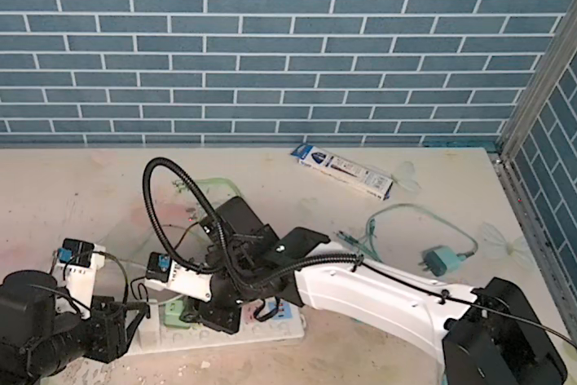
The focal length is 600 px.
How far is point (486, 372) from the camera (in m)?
0.493
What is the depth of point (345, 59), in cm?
111.9
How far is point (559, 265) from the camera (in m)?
1.121
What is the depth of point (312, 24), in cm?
106.2
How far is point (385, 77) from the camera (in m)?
1.153
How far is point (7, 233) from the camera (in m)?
1.109
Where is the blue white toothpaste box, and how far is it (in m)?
(352, 174), 1.178 m
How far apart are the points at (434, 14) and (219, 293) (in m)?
0.646
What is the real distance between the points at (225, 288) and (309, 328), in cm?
26.9
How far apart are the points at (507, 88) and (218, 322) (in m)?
0.788
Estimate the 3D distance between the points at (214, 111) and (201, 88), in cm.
6.4
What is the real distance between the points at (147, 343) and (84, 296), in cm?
21.1
